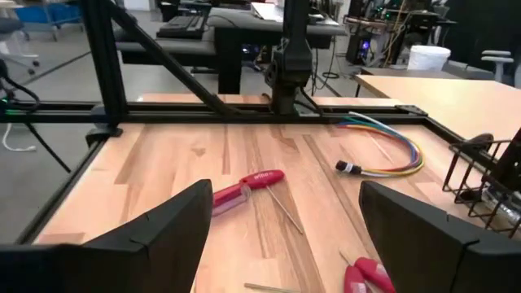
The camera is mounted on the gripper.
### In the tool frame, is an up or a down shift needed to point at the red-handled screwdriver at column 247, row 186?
down

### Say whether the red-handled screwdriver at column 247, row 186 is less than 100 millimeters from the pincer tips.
no

